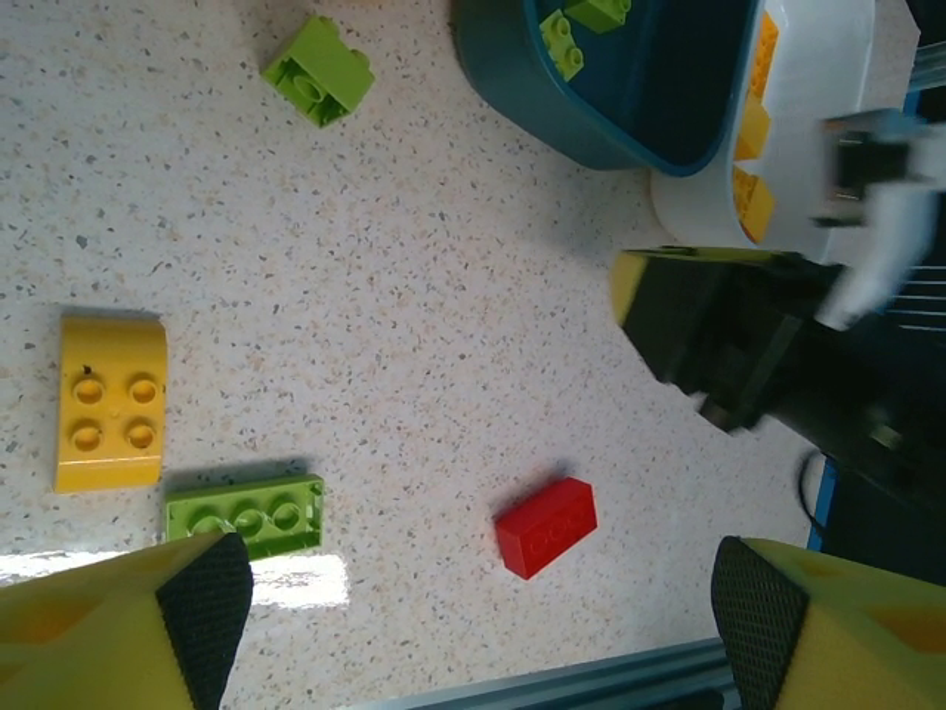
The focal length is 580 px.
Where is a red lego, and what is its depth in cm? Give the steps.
Location: (546, 524)
Edges: (503, 556), (592, 490)
Apparent size = √((592 − 503)² + (556 − 490)²) = 111 px
Actual size ≈ 6.8 cm
Distance = focal length × actual size ÷ apparent size = 580 × 6.8 ÷ 111 = 35.5 cm
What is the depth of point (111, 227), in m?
0.206
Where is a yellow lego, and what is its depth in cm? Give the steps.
Location: (108, 403)
Edges: (108, 488), (116, 316)
Apparent size = √((116 − 108)² + (488 − 316)²) = 172 px
Actual size ≈ 6.1 cm
Distance = focal length × actual size ÷ apparent size = 580 × 6.1 ÷ 172 = 20.6 cm
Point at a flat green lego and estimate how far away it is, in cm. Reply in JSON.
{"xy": [244, 511], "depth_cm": 23.5}
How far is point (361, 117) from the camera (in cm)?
25.9
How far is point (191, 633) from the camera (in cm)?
7.7
